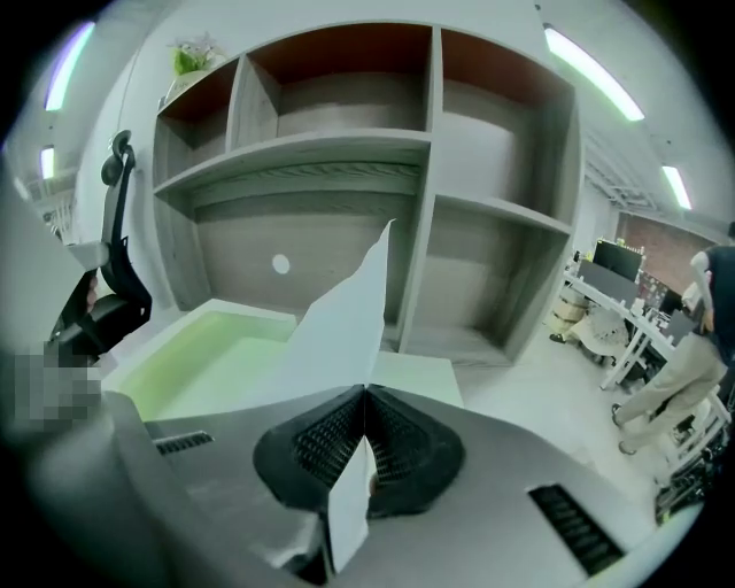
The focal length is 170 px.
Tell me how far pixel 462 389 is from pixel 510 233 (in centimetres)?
33.2

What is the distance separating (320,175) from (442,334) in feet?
1.43

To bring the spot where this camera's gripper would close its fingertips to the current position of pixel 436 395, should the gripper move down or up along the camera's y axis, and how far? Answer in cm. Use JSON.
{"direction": "down", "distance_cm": 9.7}

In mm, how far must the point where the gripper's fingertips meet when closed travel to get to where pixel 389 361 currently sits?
203

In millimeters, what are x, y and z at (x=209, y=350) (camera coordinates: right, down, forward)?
(-307, 105, 261)

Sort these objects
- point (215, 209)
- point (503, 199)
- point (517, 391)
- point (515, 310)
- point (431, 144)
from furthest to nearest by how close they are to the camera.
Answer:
point (215, 209)
point (515, 310)
point (503, 199)
point (517, 391)
point (431, 144)

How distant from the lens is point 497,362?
30.5cm

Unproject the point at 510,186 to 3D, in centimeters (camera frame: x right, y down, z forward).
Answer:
(29.6, -22.8, 25.9)

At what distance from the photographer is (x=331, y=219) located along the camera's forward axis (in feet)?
1.13

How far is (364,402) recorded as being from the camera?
101 mm

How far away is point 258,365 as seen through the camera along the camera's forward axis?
0.26 m

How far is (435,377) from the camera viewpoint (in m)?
0.26

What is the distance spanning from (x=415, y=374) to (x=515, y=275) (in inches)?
12.53

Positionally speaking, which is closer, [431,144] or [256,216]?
[431,144]

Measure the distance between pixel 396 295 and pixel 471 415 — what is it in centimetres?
34.7

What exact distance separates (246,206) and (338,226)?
245 millimetres

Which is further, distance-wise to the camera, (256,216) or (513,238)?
(256,216)

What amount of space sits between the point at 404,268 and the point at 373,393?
31.3 centimetres

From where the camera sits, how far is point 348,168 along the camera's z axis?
0.917 ft

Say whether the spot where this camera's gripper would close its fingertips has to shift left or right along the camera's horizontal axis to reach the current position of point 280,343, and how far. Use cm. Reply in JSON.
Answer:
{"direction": "left", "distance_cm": 15.7}

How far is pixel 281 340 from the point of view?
32.2cm

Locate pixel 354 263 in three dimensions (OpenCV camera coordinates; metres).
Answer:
(-0.028, -0.076, 0.385)

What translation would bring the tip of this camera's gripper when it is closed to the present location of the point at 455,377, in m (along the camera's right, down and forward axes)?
(0.159, 0.085, 0.157)

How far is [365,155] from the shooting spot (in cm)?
23.4

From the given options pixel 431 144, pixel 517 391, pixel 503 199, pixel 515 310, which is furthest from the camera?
pixel 515 310

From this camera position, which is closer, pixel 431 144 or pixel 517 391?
pixel 431 144

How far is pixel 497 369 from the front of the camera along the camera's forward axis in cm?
29.0
